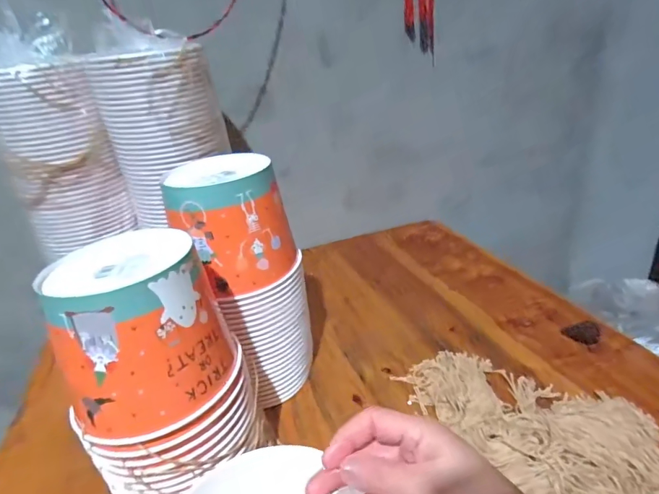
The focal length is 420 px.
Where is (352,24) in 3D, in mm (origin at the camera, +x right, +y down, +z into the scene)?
(45, -441, 842)

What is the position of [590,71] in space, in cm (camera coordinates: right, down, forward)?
(63.1, -42.3, 102.5)

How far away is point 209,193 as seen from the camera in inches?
18.04

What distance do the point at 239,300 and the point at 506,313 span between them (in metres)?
0.438

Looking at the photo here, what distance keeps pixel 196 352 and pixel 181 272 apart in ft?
0.242

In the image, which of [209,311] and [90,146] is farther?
[90,146]

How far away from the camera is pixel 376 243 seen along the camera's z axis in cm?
97.0

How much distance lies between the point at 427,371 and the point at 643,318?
819mm

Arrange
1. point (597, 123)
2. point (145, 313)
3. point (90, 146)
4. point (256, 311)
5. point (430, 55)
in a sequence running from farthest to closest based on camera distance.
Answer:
point (597, 123) → point (430, 55) → point (90, 146) → point (256, 311) → point (145, 313)

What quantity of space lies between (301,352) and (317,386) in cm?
5.2

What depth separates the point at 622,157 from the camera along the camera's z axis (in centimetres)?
104.5

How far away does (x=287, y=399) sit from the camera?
22.55 inches

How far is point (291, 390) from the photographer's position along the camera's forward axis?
577 mm

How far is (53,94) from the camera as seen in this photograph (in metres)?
0.597

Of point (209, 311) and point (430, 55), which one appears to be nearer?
point (209, 311)

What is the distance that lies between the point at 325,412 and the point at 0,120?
59.2 centimetres

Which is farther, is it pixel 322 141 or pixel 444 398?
pixel 322 141

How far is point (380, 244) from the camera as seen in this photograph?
3.147ft

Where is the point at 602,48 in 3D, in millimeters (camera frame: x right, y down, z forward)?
(631, -459, 982)

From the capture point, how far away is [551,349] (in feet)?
1.986

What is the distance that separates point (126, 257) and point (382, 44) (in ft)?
2.341

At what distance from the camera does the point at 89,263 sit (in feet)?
1.278

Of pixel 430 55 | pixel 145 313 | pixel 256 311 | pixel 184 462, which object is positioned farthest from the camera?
pixel 430 55
